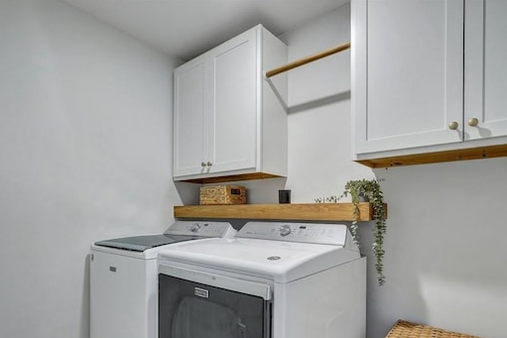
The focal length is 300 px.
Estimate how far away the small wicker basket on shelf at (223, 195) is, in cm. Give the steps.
Endpoints: (199, 194), (247, 194)
True size ≈ 36.7 cm
Size in the image = 247 - 199 = 48 px
Depth = focal length * true size / size in the image = 300 * 36.7 / 48 = 229.4 cm
